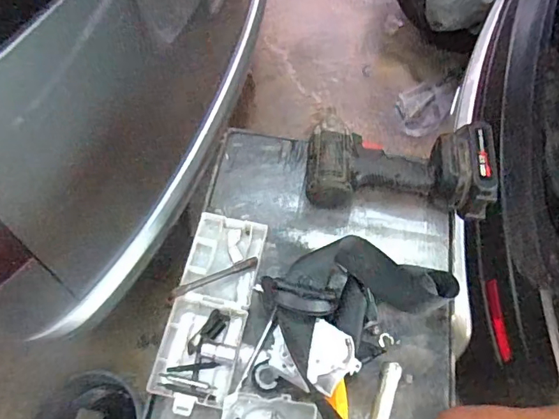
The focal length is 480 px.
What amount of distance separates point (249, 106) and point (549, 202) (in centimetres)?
119.0

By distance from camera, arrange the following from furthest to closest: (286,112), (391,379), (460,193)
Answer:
1. (286,112)
2. (460,193)
3. (391,379)

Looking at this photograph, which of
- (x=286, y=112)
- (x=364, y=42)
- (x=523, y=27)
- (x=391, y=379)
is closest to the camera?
(x=391, y=379)

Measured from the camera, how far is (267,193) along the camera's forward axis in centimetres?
64.3

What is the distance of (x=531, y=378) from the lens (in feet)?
3.283

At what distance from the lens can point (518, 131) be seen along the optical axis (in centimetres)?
108.7

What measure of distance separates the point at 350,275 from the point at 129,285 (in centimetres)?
76.2

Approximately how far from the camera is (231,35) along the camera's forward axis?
4.687ft

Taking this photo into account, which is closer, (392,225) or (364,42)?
(392,225)

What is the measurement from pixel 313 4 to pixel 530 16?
1.308 meters

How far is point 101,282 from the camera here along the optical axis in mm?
1111

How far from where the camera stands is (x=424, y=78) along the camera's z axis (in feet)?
6.363

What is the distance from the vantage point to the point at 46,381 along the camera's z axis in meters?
1.258

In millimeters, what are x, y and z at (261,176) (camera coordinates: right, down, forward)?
(-24, -45, 655)

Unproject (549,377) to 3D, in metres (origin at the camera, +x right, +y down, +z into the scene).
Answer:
(0.550, 0.342, 0.968)

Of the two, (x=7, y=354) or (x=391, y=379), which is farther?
(x=7, y=354)

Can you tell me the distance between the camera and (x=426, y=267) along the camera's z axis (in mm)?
567

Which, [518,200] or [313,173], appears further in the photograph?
[518,200]

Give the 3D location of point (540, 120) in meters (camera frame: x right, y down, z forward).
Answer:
(0.618, -0.211, 1.126)

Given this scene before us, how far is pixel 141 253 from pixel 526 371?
914 millimetres

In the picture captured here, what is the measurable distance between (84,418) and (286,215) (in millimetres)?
987

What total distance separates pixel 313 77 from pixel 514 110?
1.052m

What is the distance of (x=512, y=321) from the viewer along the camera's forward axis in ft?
3.392
